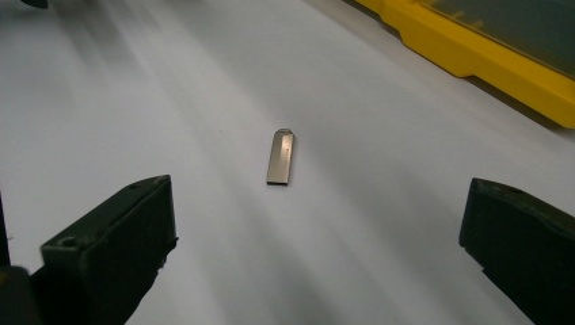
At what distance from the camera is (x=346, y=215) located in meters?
0.156

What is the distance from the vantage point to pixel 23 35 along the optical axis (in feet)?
0.915

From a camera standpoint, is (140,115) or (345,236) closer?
(345,236)

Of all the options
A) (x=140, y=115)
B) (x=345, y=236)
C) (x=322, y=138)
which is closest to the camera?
(x=345, y=236)

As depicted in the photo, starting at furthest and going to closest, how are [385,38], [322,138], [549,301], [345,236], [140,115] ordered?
[385,38] > [140,115] > [322,138] > [345,236] > [549,301]

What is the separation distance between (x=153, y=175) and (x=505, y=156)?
20.8 centimetres

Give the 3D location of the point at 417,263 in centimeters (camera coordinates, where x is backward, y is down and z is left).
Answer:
(-14.0, 4.8, -6.2)

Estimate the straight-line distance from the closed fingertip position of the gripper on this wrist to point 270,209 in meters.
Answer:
0.055

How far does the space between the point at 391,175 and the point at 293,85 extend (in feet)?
0.313

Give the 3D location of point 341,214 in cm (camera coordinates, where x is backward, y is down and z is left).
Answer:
(-15.7, 2.8, -2.9)

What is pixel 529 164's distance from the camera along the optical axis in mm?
165

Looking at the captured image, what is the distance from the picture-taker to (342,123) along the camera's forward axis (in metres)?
0.191

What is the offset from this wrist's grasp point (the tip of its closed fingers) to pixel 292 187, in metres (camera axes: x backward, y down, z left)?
(-0.055, 0.008, 0.006)

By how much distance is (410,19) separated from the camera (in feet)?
0.696

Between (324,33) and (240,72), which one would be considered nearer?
(240,72)

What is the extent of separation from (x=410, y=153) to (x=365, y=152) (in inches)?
1.03

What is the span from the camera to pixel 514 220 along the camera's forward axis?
7.2cm

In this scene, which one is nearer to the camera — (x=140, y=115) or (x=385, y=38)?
(x=140, y=115)

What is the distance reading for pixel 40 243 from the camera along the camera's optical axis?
0.525 ft

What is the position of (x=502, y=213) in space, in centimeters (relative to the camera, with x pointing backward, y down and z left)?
(-7.5, 1.3, -5.5)

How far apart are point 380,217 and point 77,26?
0.325 m

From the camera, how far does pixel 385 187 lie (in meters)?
0.163

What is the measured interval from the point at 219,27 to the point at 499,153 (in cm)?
23.9

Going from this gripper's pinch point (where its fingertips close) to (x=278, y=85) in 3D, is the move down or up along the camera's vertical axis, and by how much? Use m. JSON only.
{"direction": "up", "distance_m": 0.062}

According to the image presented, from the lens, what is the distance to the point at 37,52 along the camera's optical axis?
0.861 ft

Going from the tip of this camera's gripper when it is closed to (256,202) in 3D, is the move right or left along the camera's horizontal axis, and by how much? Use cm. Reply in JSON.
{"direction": "left", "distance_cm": 2.5}

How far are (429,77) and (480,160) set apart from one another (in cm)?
7.3
